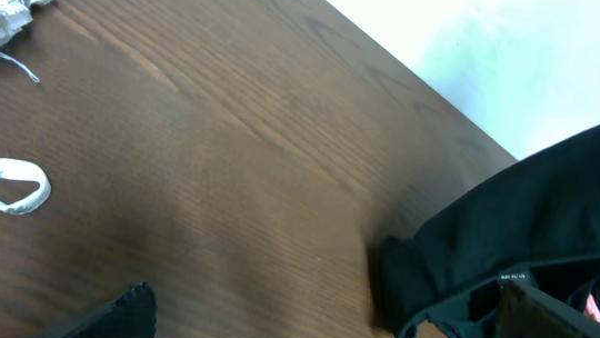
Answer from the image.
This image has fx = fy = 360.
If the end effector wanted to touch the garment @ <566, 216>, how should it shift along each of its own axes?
13.8 cm to the right; 3.9 cm down; 9.8 cm forward.
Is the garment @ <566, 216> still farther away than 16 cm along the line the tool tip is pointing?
No.
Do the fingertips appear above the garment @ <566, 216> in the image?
No.
